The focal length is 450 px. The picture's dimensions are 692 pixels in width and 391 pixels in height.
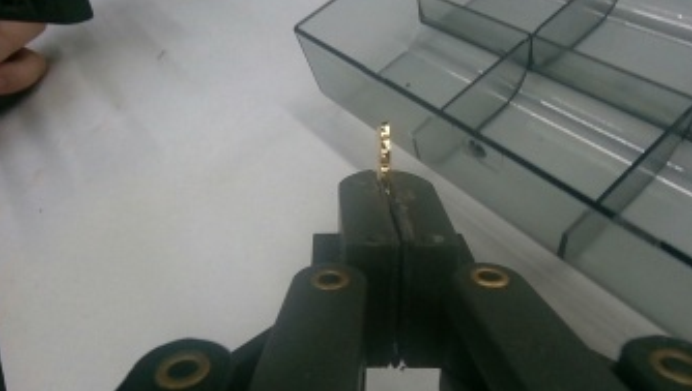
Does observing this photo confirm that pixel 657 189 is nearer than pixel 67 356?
Yes

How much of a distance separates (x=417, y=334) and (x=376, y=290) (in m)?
0.01

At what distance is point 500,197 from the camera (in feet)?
0.45

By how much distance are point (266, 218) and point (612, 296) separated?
4.85 inches

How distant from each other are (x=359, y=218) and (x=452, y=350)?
0.099 ft

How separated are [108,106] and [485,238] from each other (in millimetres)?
222

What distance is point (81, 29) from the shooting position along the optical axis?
0.33m

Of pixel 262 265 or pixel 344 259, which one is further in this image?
pixel 262 265

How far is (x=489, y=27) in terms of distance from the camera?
181 millimetres

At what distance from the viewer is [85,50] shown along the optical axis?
30.5cm

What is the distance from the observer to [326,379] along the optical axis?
5.2 centimetres

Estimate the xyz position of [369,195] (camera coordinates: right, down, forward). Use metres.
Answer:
(0.005, 0.000, 0.099)

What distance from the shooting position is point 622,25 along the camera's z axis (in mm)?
188

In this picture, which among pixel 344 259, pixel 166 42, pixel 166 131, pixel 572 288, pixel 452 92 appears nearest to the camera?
pixel 344 259

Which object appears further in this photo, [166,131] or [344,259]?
[166,131]

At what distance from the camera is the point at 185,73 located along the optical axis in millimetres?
258

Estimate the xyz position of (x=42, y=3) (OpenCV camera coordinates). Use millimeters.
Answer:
(-128, -81, 193)

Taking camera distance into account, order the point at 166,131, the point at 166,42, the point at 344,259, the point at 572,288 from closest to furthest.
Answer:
1. the point at 344,259
2. the point at 572,288
3. the point at 166,131
4. the point at 166,42

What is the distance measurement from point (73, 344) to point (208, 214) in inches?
2.78

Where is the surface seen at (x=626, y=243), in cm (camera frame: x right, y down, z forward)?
(6.3, 1.1, 10.0)

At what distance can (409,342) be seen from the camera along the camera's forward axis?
82 millimetres

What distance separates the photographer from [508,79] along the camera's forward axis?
0.559 feet

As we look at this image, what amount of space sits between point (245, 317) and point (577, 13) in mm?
169
